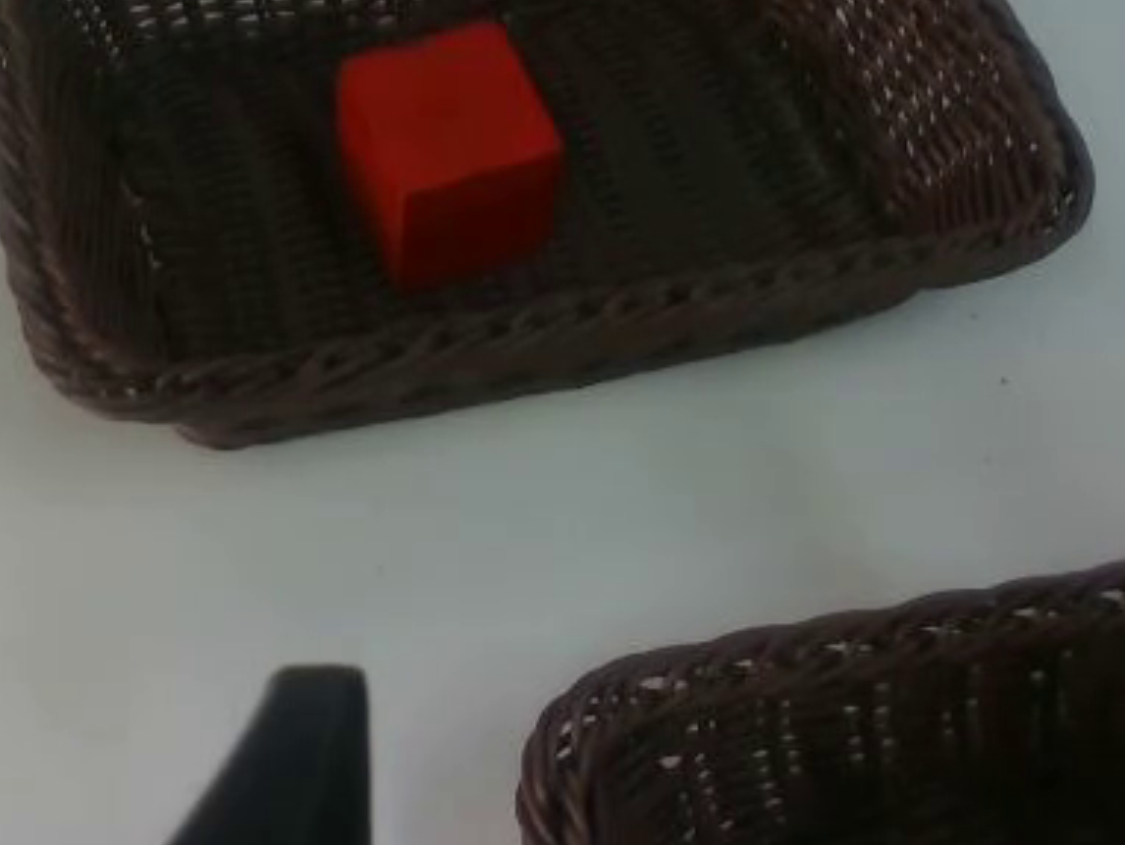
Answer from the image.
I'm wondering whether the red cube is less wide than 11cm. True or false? true
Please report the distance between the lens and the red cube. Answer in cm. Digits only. 49.3
